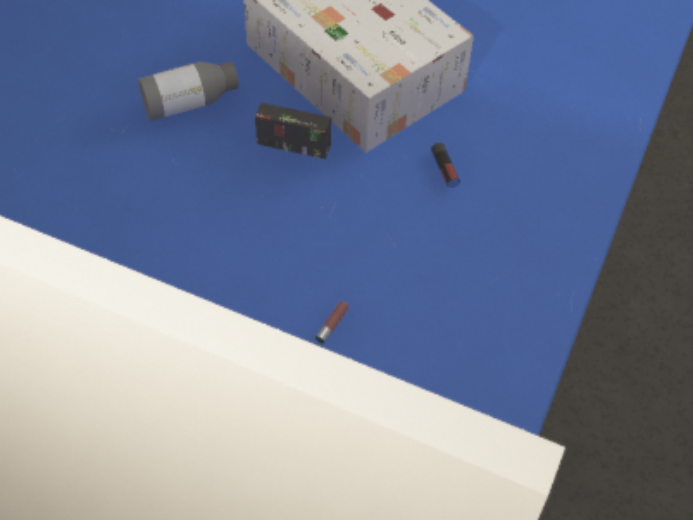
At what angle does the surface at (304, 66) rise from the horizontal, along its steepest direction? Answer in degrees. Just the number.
90
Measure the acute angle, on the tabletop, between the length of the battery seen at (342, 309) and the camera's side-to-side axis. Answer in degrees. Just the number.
60
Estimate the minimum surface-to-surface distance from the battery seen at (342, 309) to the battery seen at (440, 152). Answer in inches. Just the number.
6.9
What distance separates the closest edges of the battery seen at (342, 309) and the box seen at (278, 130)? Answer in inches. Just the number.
7.0
